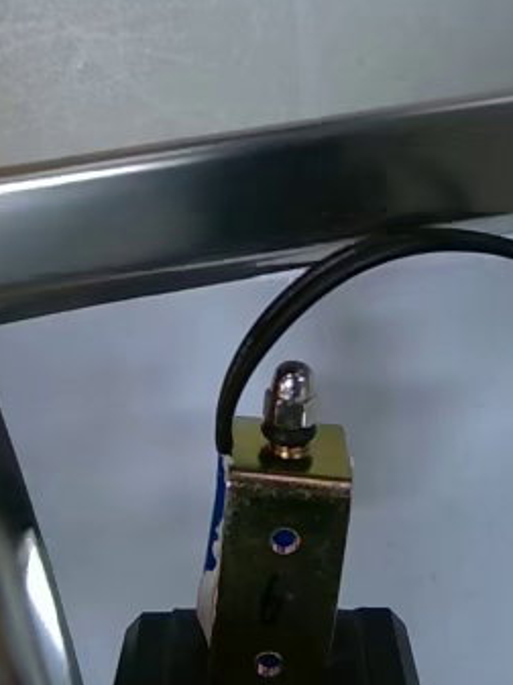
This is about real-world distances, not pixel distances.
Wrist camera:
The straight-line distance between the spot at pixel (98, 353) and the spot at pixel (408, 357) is 4.4 cm.
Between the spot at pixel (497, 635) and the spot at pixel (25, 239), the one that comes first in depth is the spot at pixel (25, 239).
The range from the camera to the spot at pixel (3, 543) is 12.1 cm.
